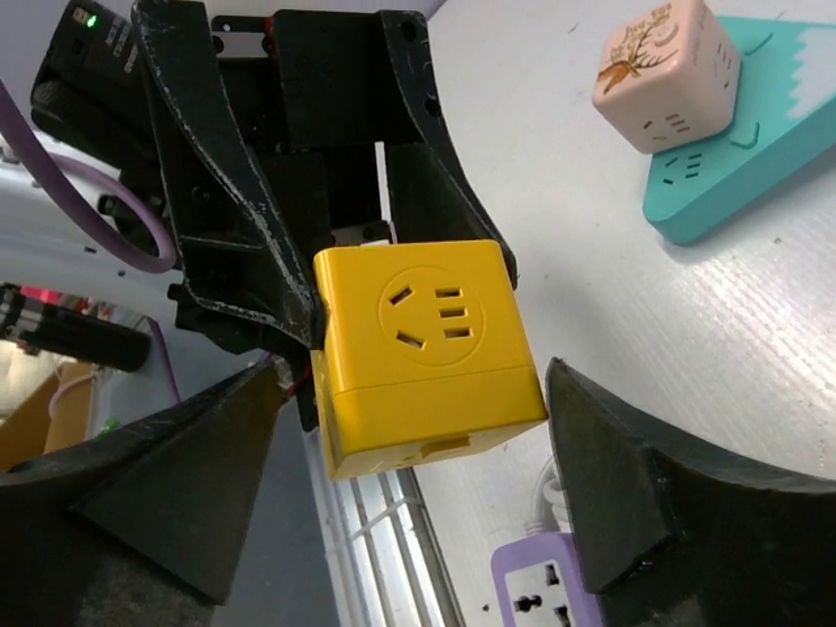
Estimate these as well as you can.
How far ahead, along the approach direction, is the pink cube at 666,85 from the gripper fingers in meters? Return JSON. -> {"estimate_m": 0.179}
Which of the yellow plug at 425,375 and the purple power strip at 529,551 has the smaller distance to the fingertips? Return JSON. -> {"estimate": "yellow plug"}
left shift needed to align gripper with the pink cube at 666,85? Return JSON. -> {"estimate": false}
